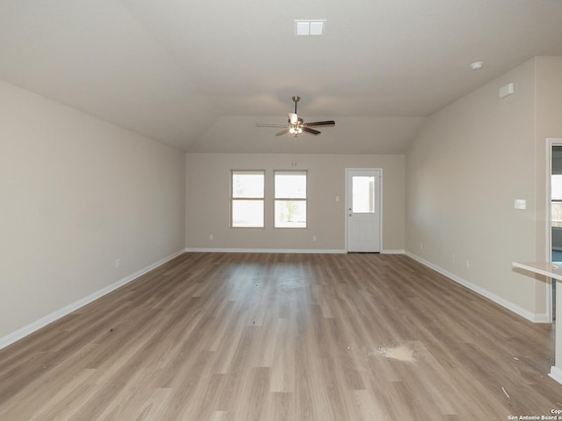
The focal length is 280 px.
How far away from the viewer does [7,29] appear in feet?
6.85

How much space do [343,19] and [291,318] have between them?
3048 millimetres

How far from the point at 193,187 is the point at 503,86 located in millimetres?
6256

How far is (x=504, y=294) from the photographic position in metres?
3.57

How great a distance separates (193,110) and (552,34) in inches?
184

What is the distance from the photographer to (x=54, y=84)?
111 inches

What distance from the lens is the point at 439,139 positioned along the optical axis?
17.2 ft

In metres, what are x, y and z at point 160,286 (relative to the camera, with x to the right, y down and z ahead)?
(-1.87, 1.18, 4.30)

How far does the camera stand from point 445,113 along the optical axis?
195 inches

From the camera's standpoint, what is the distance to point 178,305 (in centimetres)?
354

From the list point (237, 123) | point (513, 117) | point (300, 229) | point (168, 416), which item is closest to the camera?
point (168, 416)

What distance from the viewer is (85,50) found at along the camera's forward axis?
2.60 m

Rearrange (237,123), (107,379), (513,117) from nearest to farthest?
(107,379), (513,117), (237,123)

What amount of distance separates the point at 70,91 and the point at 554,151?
401 inches

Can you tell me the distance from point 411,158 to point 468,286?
11.0 ft

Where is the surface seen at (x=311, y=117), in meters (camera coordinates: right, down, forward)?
(0.61, -1.87, 5.64)

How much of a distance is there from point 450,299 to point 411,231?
298cm

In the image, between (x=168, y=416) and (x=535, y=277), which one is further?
(x=535, y=277)

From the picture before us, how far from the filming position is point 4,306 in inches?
98.6

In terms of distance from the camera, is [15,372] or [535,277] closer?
[15,372]

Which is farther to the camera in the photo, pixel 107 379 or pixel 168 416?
pixel 107 379

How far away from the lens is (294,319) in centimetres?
314

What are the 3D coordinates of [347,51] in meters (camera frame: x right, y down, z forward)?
(0.72, -1.74, 3.07)
